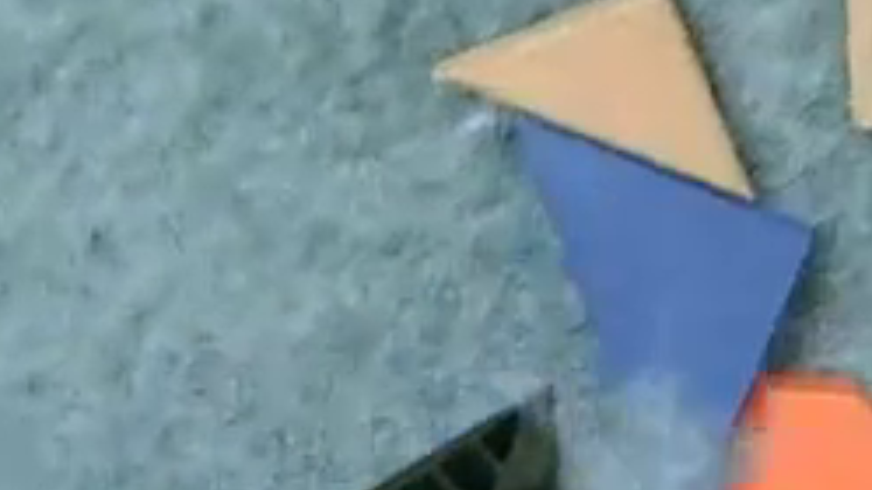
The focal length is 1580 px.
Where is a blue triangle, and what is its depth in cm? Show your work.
Position in the image: (681, 271)
Opposite edges: (599, 349), (668, 173)
Span in the image = √((668 - 599)² + (349 - 173)²) = 189 px
True span ≈ 2.7 cm
Depth = focal length · true span / span in the image = 1580 · 2.7 / 189 = 22.6 cm
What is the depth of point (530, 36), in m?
0.215
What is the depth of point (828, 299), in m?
0.235
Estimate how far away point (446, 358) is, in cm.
23.9
